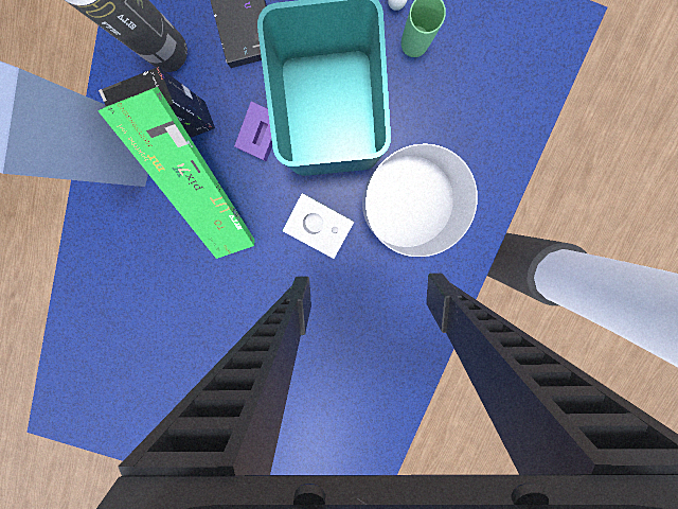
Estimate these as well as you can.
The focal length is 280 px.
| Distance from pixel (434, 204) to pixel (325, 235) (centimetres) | 15.7 cm |
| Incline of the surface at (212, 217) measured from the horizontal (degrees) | 32 degrees |
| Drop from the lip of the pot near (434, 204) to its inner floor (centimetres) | 6.7 cm |
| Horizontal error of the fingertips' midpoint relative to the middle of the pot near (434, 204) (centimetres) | 8.9 cm |
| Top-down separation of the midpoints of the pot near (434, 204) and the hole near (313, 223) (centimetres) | 13.0 cm |
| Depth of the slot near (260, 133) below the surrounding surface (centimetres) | 1.4 cm |
